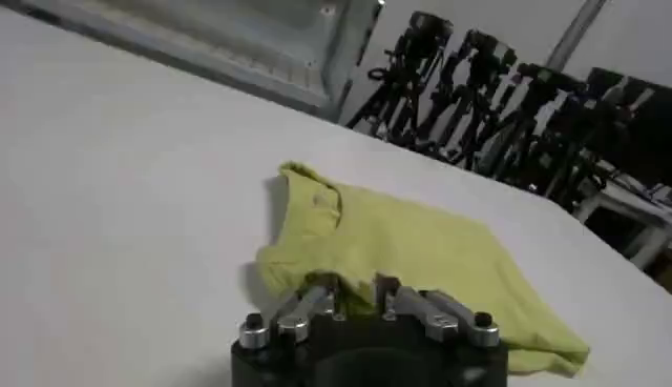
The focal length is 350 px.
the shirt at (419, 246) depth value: 328 mm
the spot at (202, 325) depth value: 190 mm
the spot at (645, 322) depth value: 414 mm
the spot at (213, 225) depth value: 265 mm
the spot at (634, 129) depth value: 1478 mm
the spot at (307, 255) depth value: 254 mm
